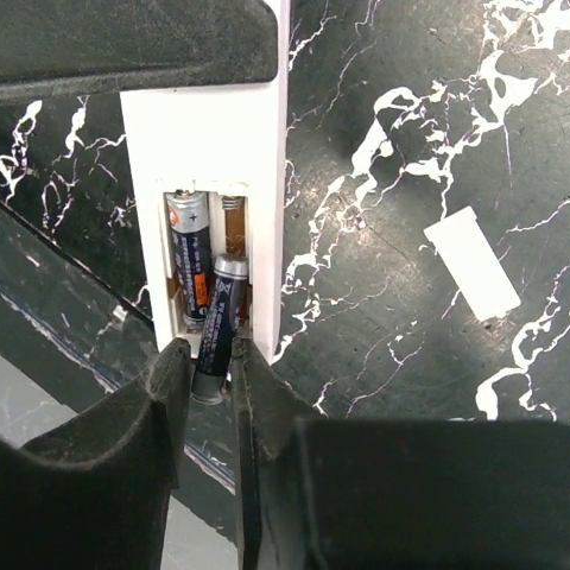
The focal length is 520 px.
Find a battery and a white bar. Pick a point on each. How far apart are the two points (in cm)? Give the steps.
Battery: at (232, 266), depth ≈ 13.4 cm
White bar: at (455, 236), depth ≈ 27.8 cm
Difference in the image plane ≈ 12.3 cm
Depth difference = 27.8 − 13.4 = 14.4 cm
Total distance = √(difference in the image plane² + depth difference²) = √(12.3² + 14.4²) = 18.9 cm
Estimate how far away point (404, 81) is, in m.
0.26
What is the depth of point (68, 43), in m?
0.10
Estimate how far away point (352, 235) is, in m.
0.30
